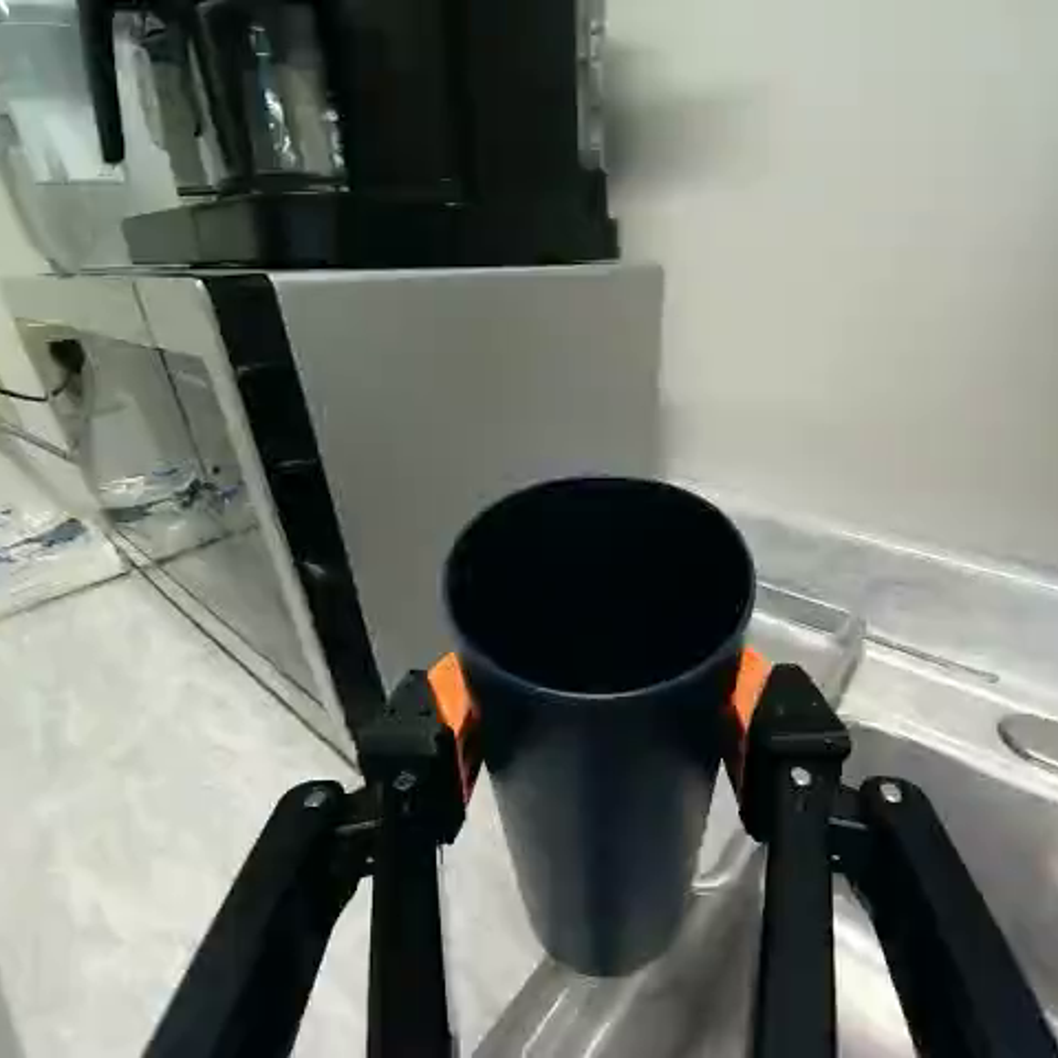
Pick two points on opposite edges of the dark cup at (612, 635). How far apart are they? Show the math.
True size ≈ 15.4 cm
Edge pixels: (571, 478), (683, 909)
Size in pixels = √((683 - 571)² + (909 - 478)²) = 445 px
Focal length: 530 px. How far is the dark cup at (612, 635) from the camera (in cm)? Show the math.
Depth = focal length · true size / size in pixels = 530 · 15.4 / 445 = 18.3 cm
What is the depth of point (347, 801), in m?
0.12
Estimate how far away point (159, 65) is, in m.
0.35
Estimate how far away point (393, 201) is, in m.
0.29
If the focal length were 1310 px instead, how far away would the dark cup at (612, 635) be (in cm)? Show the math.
Depth = focal length · true size / size in pixels = 1310 · 15.4 / 445 = 45.3 cm
